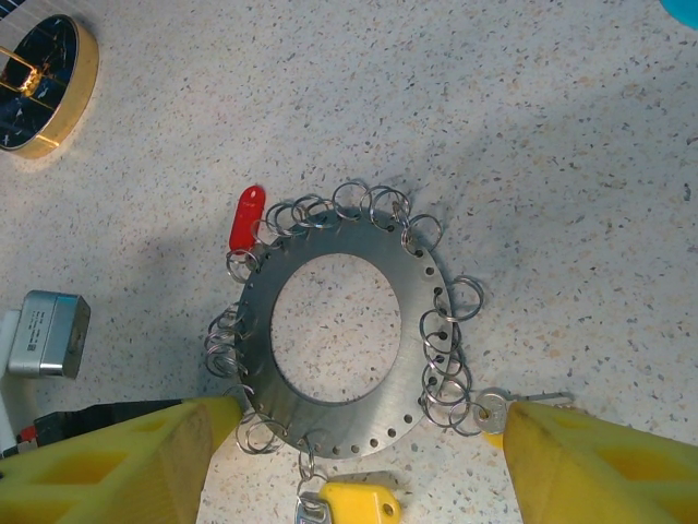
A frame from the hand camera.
The estimated depth of point (x=622, y=40) from the camera is 20.7 cm.
The camera is separated from point (x=546, y=426) by 7.7 cm.
The straight-line distance between point (x=622, y=40) and point (x=543, y=329) is 14.6 cm.
In this photo, of point (x=465, y=507) and point (x=336, y=109), the one closer to the camera is point (x=465, y=507).
Relative to the camera, point (x=534, y=44) is deeper than point (x=543, y=329) by 3.0 cm.
